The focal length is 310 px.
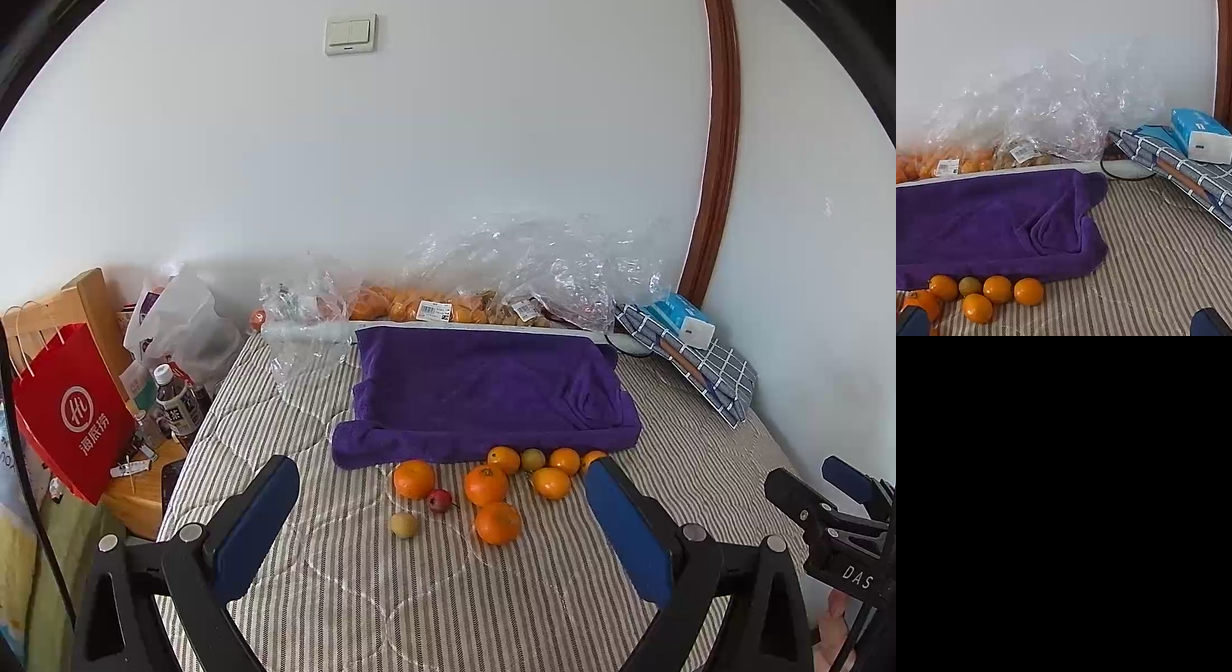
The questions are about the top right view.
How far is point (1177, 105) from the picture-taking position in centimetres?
69.6

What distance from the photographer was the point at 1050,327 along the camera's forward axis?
0.963ft

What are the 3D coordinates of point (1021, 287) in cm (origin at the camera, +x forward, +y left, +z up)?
(31.7, 4.7, -13.0)

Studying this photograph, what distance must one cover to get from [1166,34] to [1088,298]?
1.896ft

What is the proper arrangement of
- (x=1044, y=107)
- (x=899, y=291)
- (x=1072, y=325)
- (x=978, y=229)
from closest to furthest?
(x=1072, y=325) → (x=899, y=291) → (x=978, y=229) → (x=1044, y=107)

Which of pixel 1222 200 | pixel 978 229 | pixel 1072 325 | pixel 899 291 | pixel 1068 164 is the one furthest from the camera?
pixel 1068 164

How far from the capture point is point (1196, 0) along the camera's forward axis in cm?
58.8

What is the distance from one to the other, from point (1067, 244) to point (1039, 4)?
0.479 meters

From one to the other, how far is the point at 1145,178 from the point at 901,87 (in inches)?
21.36

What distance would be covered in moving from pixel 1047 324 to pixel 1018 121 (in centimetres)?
40.5

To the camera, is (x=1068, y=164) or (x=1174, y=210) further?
(x=1068, y=164)

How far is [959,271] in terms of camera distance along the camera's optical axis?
13.23 inches

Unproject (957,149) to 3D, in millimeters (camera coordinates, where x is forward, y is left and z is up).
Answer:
(613, 219, 44)

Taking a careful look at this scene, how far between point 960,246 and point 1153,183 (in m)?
0.339

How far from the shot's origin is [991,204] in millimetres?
491

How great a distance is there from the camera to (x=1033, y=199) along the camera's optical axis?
0.491 meters

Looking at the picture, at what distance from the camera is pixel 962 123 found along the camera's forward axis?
0.619 meters

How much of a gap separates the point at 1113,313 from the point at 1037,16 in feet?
1.832

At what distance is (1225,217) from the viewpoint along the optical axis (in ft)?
1.316

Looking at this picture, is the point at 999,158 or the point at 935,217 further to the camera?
the point at 999,158

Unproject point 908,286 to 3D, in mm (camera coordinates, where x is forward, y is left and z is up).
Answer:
(342, 204, -146)

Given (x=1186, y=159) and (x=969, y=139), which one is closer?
(x=1186, y=159)

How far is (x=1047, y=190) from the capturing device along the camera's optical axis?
0.500 metres
